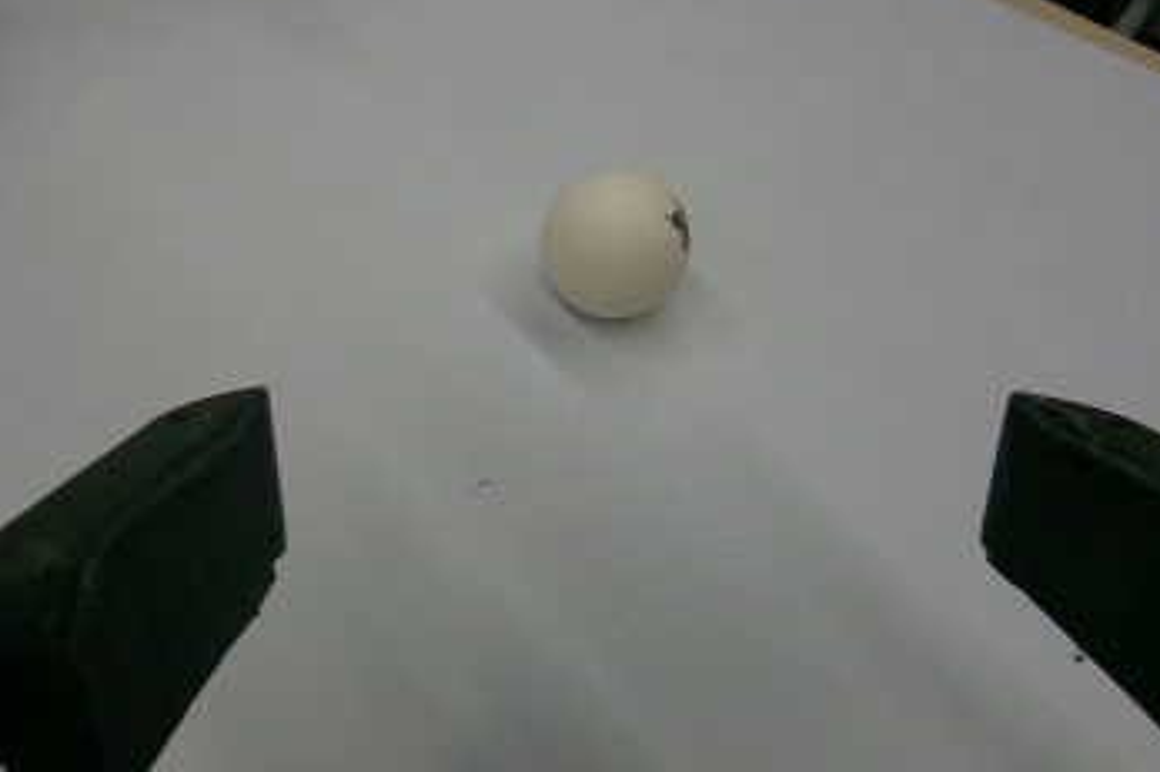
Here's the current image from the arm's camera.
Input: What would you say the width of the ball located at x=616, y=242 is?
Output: Approx. 3.8 centimeters.
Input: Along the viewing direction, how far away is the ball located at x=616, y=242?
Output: Approx. 18.0 centimeters.
